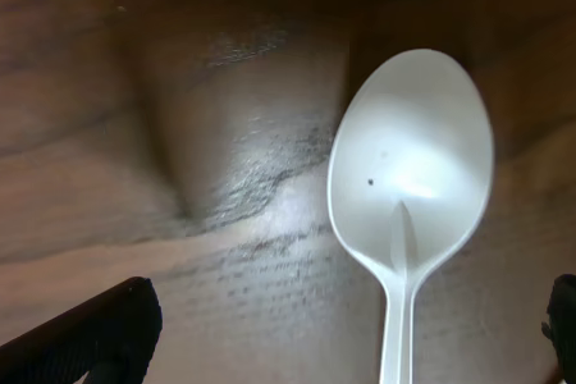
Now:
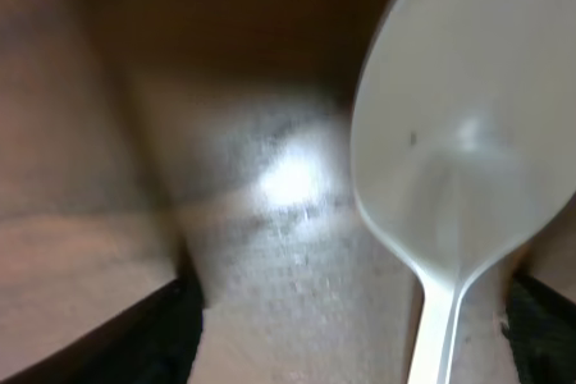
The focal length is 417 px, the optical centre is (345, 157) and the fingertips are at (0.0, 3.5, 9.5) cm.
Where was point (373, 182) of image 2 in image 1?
[343, 211]
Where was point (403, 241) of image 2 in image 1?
[366, 252]
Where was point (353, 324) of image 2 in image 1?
[335, 325]
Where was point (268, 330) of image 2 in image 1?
[268, 334]
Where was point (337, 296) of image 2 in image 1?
[322, 302]
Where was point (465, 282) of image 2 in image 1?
[414, 283]
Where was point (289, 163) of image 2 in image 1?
[285, 199]
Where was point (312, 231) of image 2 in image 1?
[302, 249]
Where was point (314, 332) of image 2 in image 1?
[304, 333]
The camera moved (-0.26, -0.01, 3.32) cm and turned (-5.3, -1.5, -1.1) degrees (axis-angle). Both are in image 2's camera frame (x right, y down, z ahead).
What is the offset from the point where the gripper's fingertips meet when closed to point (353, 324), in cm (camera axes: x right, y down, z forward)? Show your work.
Same point in image 1: (335, 325)
Lens distortion: small
With the camera's turn undone = (335, 325) rotated by (5.3, 1.5, 1.1) degrees = (343, 281)
Shift in y = 281 - 324 = -43 px
Pixels from centre = 281 - 157 = 124 px
Depth = (focal length × move down - pixels from centre × move ahead) / shift = (417 × (-0.01) - 124 × 3.32) / (-43) = (-4.17 - 411.68) / (-43) = -415.85 / (-43) = 9.7 cm
Right of the camera = (x - centre x) × depth / focal length = (353 - 345) × 9.7 / 417 = 0.2 cm
Down from the camera = (y - centre y) × depth / focal length = (324 - 157) × 9.7 / 417 = 3.9 cm
From the fingertips = (right, down, depth) - fingertips = (0.2, 3.9, 9.7) - (0.0, 3.5, 9.5) = (0.2, 0.4, 0.2) cm
If I closed now, would that point be between the fingertips? yes
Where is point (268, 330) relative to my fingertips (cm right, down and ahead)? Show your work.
Same point in image 1: (268, 334)
Lens distortion: small
With the camera's turn undone = (268, 334) rotated by (5.3, 1.5, 1.1) degrees = (279, 288)
Shift in y = 288 - 330 = -42 px
Pixels from centre = 288 - 157 = 131 px
Depth = (focal length × move down - pixels from centre × move ahead) / shift = (417 × (-0.01) - 131 × 3.32) / (-42) = (-4.17 - 434.92) / (-42) = -439.09 / (-42) = 10.5 cm
Right of the camera = (x - centre x) × depth / focal length = (268 - 345) × 10.5 / 417 = -1.9 cm
Down from the camera = (y - centre y) × depth / focal length = (330 - 157) × 10.5 / 417 = 4.4 cm
From the fingertips = (right, down, depth) - fingertips = (-1.9, 4.4, 10.5) - (0.0, 3.5, 9.5) = (-1.9, 0.9, 1.0) cm
If I closed now, would that point be between the fingertips? maybe
